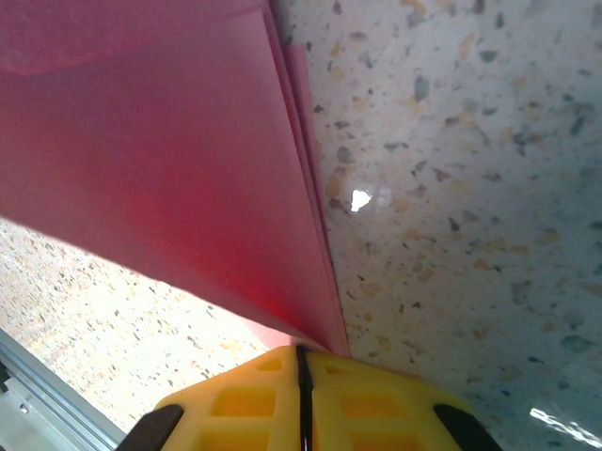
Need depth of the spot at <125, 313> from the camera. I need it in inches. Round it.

5

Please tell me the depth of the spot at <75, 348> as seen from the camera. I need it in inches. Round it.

8

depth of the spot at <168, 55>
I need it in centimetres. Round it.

7

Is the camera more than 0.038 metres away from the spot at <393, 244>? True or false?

True.

